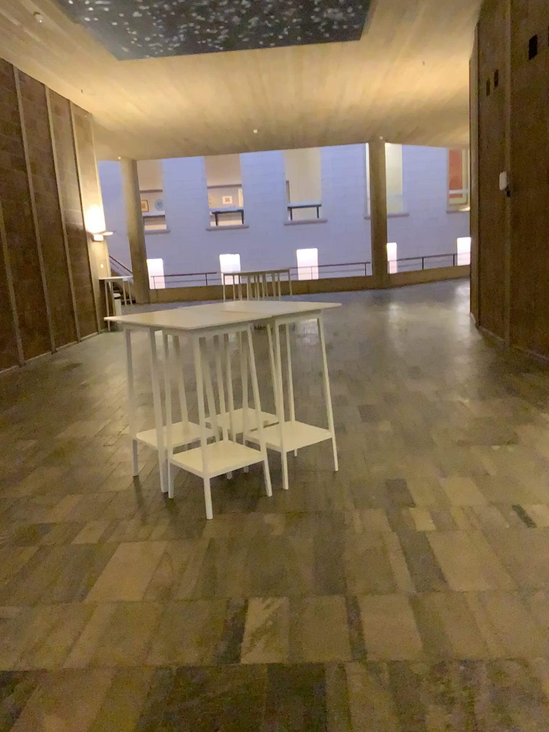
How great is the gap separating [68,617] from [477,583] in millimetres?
1831

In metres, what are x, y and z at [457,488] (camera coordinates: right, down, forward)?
(1.14, 0.81, 3.74)

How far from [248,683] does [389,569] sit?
95 cm

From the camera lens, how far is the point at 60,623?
2650 mm

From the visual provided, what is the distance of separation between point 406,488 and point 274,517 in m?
0.88

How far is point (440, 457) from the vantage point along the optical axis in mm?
4262

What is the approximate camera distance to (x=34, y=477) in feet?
14.6

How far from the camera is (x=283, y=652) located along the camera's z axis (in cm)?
237

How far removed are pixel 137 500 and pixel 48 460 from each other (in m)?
1.25

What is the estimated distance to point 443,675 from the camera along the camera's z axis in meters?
2.17

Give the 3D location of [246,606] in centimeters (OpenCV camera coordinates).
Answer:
(-12, 110, 268)

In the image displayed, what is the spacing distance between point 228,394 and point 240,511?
34.7 inches

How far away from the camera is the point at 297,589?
2.78 meters

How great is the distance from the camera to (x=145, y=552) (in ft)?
10.6

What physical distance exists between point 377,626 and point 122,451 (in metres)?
2.95

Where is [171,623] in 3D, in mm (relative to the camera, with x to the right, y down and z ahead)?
(-434, 1133, 2592)

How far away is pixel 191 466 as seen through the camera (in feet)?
11.6

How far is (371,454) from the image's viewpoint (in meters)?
4.45
